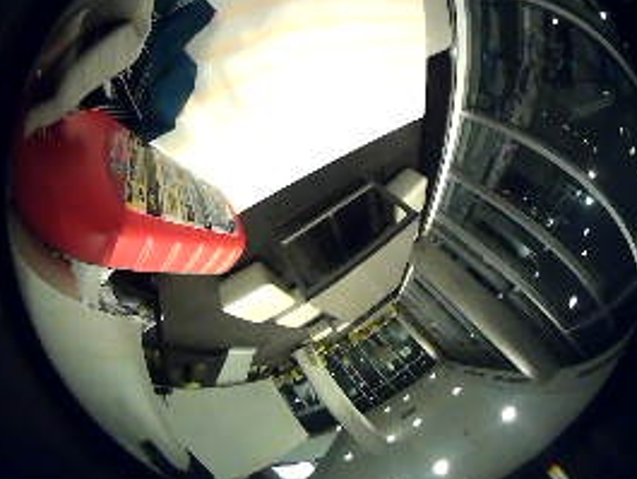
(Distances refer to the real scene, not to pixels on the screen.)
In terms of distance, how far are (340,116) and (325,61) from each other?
0.143m

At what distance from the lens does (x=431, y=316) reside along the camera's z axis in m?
5.052

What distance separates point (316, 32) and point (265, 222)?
1.239 meters

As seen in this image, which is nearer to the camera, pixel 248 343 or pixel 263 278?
pixel 263 278

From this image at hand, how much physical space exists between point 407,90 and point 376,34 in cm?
22.1

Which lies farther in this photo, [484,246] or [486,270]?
[486,270]

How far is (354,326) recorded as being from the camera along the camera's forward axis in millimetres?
4881

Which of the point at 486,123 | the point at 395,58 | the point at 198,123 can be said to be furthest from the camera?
the point at 486,123

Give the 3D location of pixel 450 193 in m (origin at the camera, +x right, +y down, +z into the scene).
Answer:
(2.107, -0.633, 2.379)

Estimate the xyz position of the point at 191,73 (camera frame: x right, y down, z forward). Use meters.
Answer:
(-0.210, -0.237, 0.166)

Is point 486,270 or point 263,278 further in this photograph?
point 486,270

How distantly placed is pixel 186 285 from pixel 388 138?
2.168m

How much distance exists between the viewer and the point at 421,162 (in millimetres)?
1882

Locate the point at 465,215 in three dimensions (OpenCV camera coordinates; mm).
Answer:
(3820, -434, 3839)

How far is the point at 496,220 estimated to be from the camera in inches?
125.96

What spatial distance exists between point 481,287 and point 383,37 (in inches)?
141.78

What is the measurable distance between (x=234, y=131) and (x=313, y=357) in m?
5.221

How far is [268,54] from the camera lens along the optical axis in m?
0.214

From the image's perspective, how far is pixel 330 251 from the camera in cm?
207.1

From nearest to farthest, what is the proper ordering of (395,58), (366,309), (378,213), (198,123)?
1. (198,123)
2. (395,58)
3. (378,213)
4. (366,309)

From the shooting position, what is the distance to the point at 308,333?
4.080 metres

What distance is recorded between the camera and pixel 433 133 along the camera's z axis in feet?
5.329

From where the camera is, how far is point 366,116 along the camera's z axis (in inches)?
16.41
